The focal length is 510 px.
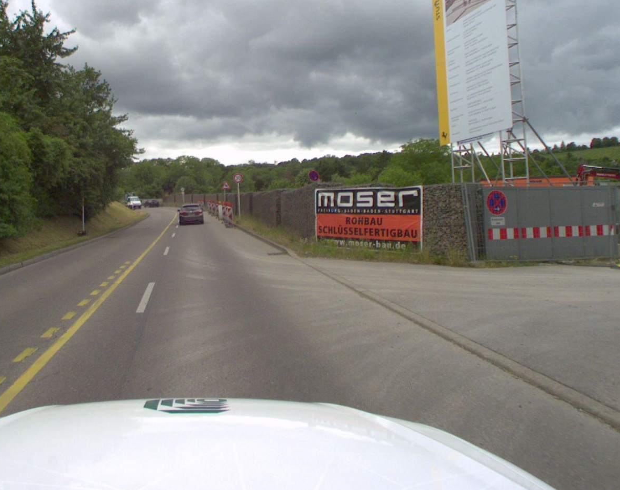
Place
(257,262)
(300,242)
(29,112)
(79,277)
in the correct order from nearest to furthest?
(79,277) → (257,262) → (300,242) → (29,112)

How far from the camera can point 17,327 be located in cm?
595

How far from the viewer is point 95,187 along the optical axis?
26.2 m

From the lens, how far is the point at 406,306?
7864 millimetres

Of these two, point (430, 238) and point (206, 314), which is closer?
point (206, 314)

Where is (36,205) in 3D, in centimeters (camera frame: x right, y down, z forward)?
(-1133, -154, 1913)

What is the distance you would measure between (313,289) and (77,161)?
18238 millimetres

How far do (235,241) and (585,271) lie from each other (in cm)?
1170

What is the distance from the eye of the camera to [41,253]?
14.7m

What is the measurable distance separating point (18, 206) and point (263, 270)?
9192 mm

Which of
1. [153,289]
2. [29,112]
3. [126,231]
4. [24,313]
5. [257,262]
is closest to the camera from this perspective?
[24,313]

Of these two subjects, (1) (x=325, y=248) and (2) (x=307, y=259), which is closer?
(2) (x=307, y=259)

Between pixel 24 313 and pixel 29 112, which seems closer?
pixel 24 313

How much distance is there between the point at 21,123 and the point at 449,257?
2028 centimetres

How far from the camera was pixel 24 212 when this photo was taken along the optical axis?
1515 centimetres

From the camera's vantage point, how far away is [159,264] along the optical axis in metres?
13.2

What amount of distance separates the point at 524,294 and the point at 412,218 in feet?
17.2

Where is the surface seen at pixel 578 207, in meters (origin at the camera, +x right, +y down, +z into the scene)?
(6.23, -0.99, 14.50)

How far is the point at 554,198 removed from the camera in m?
14.2

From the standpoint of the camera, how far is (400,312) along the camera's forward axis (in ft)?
25.0

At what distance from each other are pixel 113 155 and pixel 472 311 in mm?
25546

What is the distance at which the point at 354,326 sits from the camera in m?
6.83

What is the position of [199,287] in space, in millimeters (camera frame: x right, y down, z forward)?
(-2118, 804, 9492)
